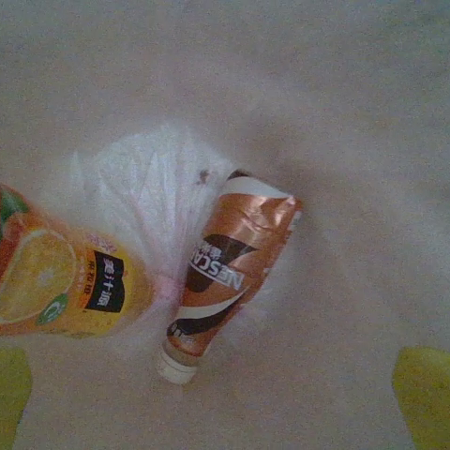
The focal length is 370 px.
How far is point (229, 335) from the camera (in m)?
0.302
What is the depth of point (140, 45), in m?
0.289
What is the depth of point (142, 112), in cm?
29.3
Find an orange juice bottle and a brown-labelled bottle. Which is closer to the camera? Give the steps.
Orange juice bottle: pixel (7, 272), depth ≈ 11.3 cm
Brown-labelled bottle: pixel (227, 267), depth ≈ 24.4 cm
Comparison: 11.3 < 24.4
Closer: orange juice bottle
